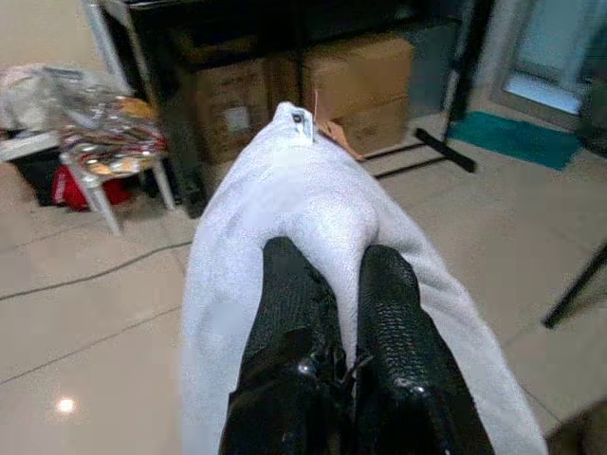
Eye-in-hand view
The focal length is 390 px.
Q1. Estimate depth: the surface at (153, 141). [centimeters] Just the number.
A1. 116.7

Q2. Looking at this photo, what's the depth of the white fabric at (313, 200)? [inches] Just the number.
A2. 3.6

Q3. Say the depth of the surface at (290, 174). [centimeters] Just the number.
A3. 13.1

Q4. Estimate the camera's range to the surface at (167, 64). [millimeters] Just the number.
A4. 1071

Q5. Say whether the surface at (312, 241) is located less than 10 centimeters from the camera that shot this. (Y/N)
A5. Y

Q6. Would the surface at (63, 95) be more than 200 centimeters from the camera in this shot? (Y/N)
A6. N

